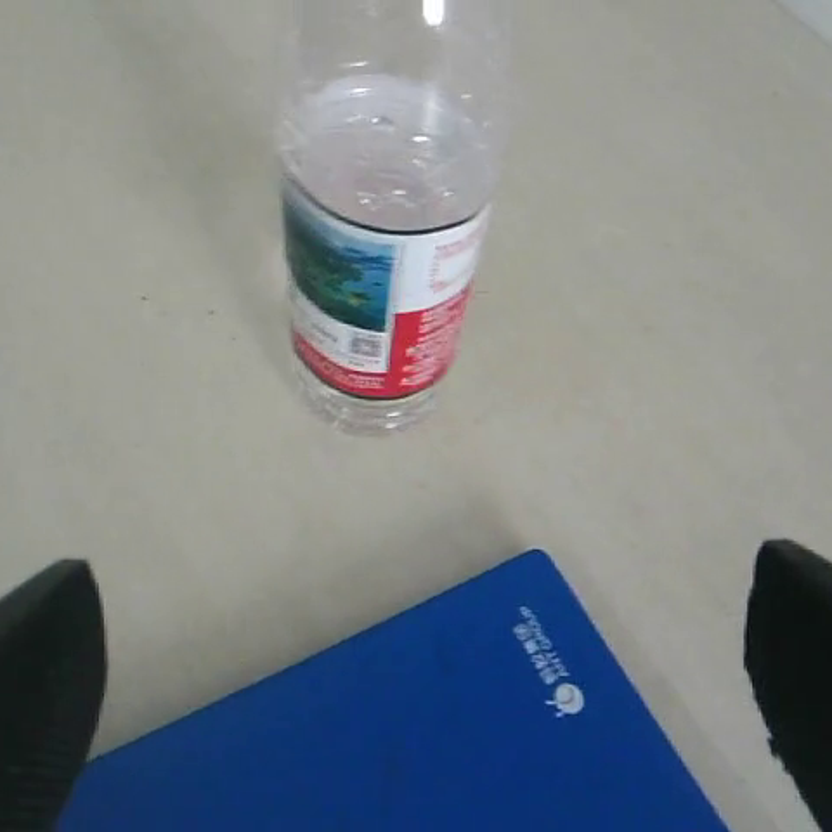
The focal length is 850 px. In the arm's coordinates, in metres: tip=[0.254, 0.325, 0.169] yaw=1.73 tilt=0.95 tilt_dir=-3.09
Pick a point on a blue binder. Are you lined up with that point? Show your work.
Blue binder: at (477, 711)
Spot straight below the gripper: (331, 791)
Offset right in the picture ≈ 0.044 m
Offset up in the picture ≈ 0.024 m
Picture right, in the arm's axes = (cos(yaw), sin(yaw)) = (cos(1.73), sin(1.73)) = (-0.159, 0.987)
Picture up, in the arm's axes = (-sin(yaw), cos(yaw)) = (-0.987, -0.159)
Move = offset right · picture right + offset up · picture up = 0.044 · (-0.159, 0.987) + 0.024 · (-0.987, -0.159) = (-0.031, 0.040) m
Target = tip + move = (0.254, 0.325) + (-0.031, 0.040) = (0.223, 0.365) m
Distance to move = √((-0.031)² + 0.040²) = 0.051 m
Lined up (within 0.02 m)? 0.051 ≥ 0.02, so no
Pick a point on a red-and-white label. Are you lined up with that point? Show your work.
Red-and-white label: at (377, 295)
Spot straight below the gripper: (331, 791)
Offset right in the picture ≈ -0.003 m
Offset up in the picture ≈ 0.116 m
Picture right, in the arm's axes = (cos(yaw), sin(yaw)) = (cos(1.73), sin(1.73)) = (-0.159, 0.987)
Picture up, in the arm's axes = (-sin(yaw), cos(yaw)) = (-0.987, -0.159)
Move = offset right · picture right + offset up · picture up = -0.003 · (-0.159, 0.987) + 0.116 · (-0.987, -0.159) = (-0.114, -0.021) m
Target = tip + move = (0.254, 0.325) + (-0.114, -0.021) = (0.140, 0.304) m
Distance to move = √((-0.114)² + (-0.021)²) = 0.116 m
Lined up (within 0.02 m)? 0.116 ≥ 0.02, so no
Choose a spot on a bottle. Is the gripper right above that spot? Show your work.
Bottle: at (392, 125)
Spot straight below the gripper: (331, 791)
Offset right in the picture ≈ -0.005 m, ignoring height (the point only appears right of the landing spot because of the viewpoint)
Offset up in the picture ≈ 0.131 m
Picture right, in the arm's axes = (cos(yaw), sin(yaw)) = (cos(1.73), sin(1.73)) = (-0.159, 0.987)
Picture up, in the arm's axes = (-sin(yaw), cos(yaw)) = (-0.987, -0.159)
Move = offset right · picture right + offset up · picture up = -0.005 · (-0.159, 0.987) + 0.131 · (-0.987, -0.159) = (-0.129, -0.026) m
Target = tip + move = (0.254, 0.325) + (-0.129, -0.026) = (0.125, 0.299) m
Distance to move = √((-0.129)² + (-0.026)²) = 0.132 m
Lined up (within 0.02 m)? 0.132 ≥ 0.02, so no
